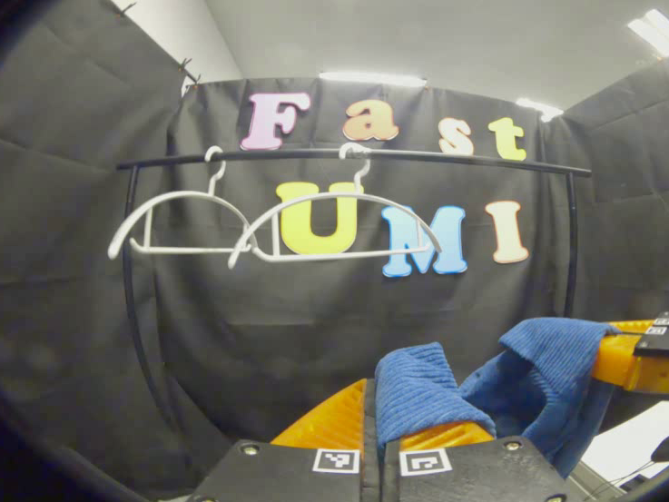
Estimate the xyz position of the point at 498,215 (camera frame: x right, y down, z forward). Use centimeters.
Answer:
(64.8, -15.2, 100.9)

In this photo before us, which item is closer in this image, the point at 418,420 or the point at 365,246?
the point at 418,420

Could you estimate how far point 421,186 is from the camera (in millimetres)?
1077

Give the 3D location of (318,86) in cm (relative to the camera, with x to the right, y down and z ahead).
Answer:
(-11.2, -90.1, 120.8)

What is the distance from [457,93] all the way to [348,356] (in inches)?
55.99

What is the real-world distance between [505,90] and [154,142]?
2923 mm

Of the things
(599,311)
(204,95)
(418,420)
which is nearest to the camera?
(418,420)

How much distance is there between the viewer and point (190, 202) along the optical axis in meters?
1.092

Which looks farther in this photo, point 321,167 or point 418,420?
point 321,167

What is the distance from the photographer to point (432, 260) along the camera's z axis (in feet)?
3.476

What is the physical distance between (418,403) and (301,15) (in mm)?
2823

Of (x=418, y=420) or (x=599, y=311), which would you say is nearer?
(x=418, y=420)

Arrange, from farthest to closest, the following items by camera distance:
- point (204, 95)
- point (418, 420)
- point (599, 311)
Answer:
point (204, 95)
point (599, 311)
point (418, 420)

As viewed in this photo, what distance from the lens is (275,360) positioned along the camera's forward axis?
98.6 centimetres

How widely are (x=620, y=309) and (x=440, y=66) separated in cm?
266.4

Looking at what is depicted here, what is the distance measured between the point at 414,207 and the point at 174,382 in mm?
1276

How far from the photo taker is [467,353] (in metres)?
0.994

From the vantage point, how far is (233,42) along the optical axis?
6.822 ft

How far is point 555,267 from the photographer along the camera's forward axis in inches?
36.89

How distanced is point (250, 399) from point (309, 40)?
3025mm

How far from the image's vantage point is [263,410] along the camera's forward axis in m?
0.960

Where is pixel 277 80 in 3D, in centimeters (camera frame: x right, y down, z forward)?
(-33.0, -96.3, 121.8)

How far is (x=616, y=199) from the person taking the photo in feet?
2.792
